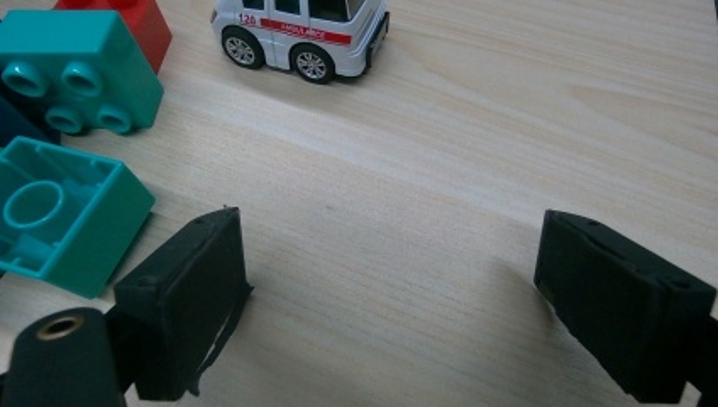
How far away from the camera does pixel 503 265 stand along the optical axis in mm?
106

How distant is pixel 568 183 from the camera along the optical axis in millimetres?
120

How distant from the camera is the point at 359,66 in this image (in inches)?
5.21

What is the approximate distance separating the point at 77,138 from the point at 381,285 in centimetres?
11.5

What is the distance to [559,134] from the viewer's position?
0.427ft

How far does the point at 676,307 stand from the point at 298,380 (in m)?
0.077

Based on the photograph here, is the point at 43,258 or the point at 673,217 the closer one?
the point at 43,258

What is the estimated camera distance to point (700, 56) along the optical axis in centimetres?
15.2

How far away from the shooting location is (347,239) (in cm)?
10.9

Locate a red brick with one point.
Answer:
[127,17]

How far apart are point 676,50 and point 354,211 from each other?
0.511 feet

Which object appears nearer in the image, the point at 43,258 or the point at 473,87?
the point at 43,258

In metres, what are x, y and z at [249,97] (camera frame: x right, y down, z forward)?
(-0.040, -0.039, 0.136)

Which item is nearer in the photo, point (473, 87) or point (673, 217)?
point (673, 217)

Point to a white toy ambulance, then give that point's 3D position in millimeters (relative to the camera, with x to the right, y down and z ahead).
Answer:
(302, 29), at (-19, -59, 124)

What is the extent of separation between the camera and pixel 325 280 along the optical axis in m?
0.103

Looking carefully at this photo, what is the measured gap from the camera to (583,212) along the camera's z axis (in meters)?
0.115

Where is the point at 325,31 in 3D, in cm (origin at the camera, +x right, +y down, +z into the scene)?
(-1.1, -5.7, 12.2)

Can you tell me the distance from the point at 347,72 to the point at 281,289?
7.9 cm
